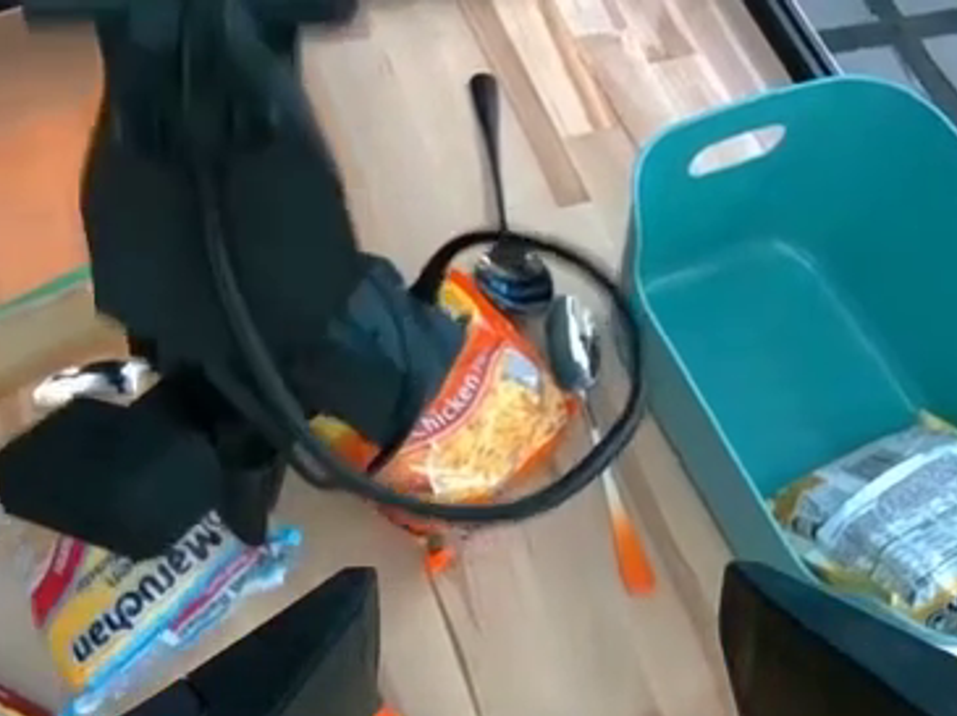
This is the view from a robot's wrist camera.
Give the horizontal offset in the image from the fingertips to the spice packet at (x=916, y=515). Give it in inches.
Right: 7.5 in

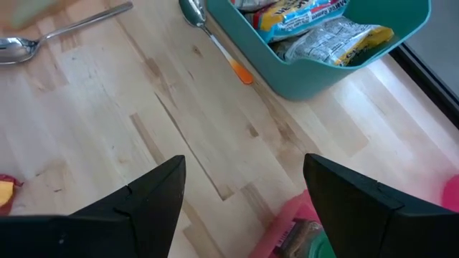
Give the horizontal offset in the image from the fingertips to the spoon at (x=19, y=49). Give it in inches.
Left: 11.2 in

